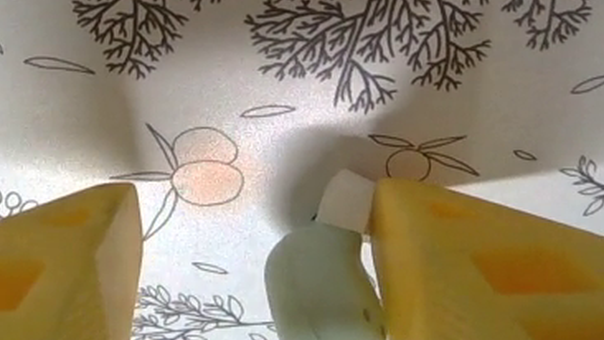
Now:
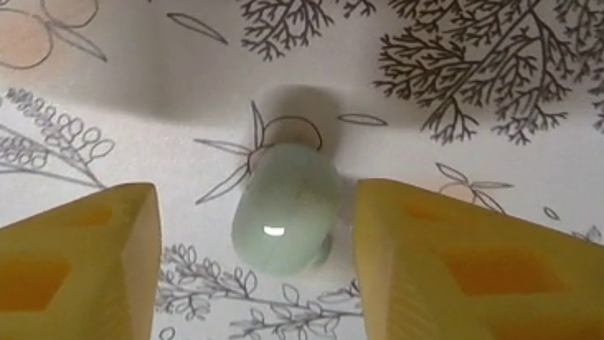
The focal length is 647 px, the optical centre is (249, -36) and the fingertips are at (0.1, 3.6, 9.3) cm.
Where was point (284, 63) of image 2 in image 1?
[159, 76]
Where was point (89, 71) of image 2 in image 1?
out of view
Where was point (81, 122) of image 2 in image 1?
out of view
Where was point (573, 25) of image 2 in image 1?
out of view
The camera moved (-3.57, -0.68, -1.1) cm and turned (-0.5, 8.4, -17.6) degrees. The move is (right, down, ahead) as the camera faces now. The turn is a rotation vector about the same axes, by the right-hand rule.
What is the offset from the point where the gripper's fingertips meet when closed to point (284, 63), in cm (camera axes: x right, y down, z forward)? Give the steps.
Same point in image 1: (159, 76)
Lens distortion: small
Without the rotation = (159, 76) rotated by (0.5, -8.4, 17.6) degrees = (31, 26)
Parallax in x = 31 - 284 = -253 px
Pixels from centre = 31 - 249 = -218 px
Depth = (focal length × move right - pixels from centre × move ahead) / parallax = (647 × (-3.57) - (-218) × (-1.1)) / (-253) = (-2309.79 - 239.8) / (-253) = -2549.59 / (-253) = 10.1 cm
Right of the camera = (x - centre x) × depth / focal length = (284 - 249) × 10.1 / 647 = 0.5 cm
Down from the camera = (y - centre y) × depth / focal length = (63 - (-36)) × 10.1 / 647 = 1.5 cm
Offset = (right, down, depth) - fingertips = (0.5, 1.5, 10.1) - (0.1, 3.6, 9.3) = (0.4, -2.1, 0.8) cm
Is that point where the fingertips would close? no
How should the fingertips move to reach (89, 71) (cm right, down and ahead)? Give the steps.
Same point in image 1: out of view, so can't triangulate
Depth by eye ≈ 10.2 cm
Right of the camera = (x - centre x) × depth / focal length = (89 - 249) × 10.2 / 647 = -2.5 cm
Down from the camera = (y - centre y) × depth / focal length = (71 - (-36)) × 10.2 / 647 = 1.7 cm
Offset = (right, down, depth) - fingertips = (-2.5, 1.7, 10.2) - (0.1, 3.6, 9.3) = (-2.6, -1.9, 0.9) cm
Is that point where the fingertips would close? no
